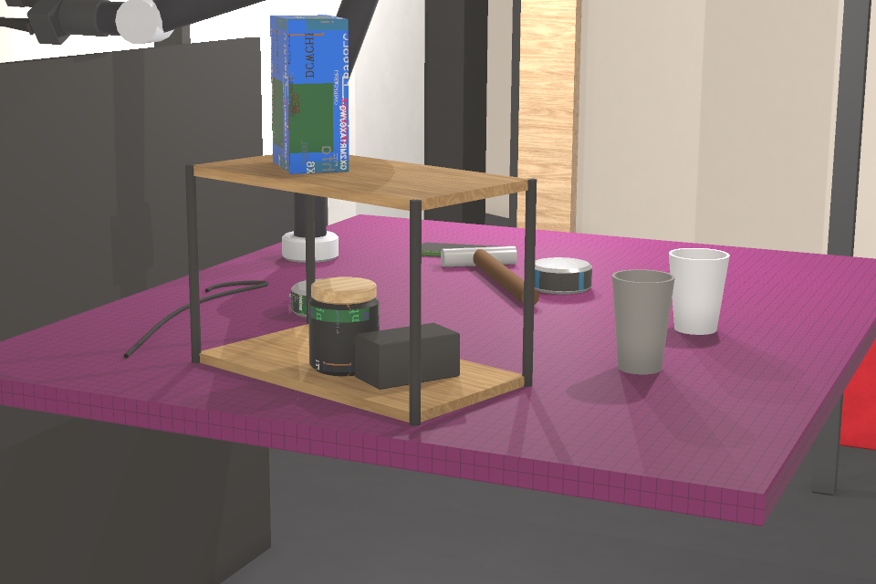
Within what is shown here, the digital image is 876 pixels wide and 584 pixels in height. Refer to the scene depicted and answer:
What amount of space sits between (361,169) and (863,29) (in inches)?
64.48

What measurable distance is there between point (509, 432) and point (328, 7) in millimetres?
2237

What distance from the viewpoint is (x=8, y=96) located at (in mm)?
2034

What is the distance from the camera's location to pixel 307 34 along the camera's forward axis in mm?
1546

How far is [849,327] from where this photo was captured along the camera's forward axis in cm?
185.5

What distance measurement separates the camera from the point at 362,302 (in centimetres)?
158.0

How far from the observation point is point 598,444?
4.634ft

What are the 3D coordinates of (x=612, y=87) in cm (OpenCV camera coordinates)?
(67.0, -78.5, 568.4)

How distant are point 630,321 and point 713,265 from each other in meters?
0.207

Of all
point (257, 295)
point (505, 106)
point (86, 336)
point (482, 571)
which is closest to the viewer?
point (86, 336)

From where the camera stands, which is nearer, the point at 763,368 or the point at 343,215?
the point at 763,368

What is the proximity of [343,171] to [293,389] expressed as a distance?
23.9 centimetres

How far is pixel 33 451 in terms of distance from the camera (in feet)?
7.083

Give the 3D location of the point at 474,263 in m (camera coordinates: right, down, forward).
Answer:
(0.053, -0.042, 2.186)

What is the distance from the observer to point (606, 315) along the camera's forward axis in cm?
190.7

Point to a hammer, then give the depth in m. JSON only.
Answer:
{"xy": [489, 265], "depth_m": 2.100}

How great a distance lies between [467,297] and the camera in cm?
200.1
